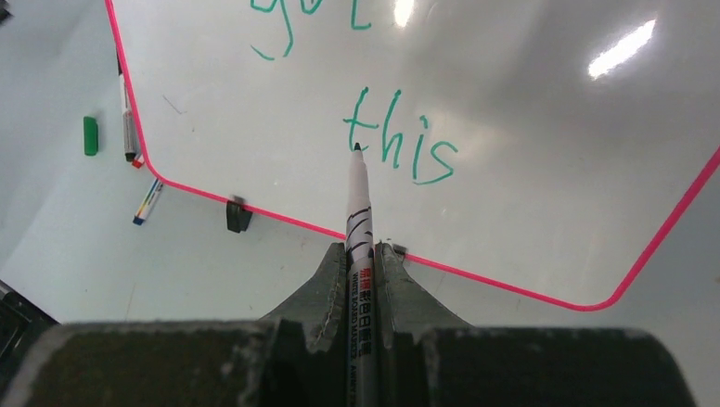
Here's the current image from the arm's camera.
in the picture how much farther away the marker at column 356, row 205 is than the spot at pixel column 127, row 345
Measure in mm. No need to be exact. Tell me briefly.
by 112 millimetres
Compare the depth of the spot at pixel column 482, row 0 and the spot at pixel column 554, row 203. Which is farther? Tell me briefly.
The spot at pixel column 554, row 203 is the farther one.
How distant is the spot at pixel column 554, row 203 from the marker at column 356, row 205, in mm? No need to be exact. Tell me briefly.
They're about 177 millimetres apart.
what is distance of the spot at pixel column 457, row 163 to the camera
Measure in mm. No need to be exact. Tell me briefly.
272 millimetres from the camera.
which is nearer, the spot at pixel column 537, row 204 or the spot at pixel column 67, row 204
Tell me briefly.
I'd say the spot at pixel column 537, row 204.
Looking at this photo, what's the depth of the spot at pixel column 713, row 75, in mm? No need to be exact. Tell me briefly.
The camera is 198 millimetres from the spot at pixel column 713, row 75.
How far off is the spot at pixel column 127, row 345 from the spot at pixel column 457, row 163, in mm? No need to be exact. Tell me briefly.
Roughly 257 millimetres in a straight line.
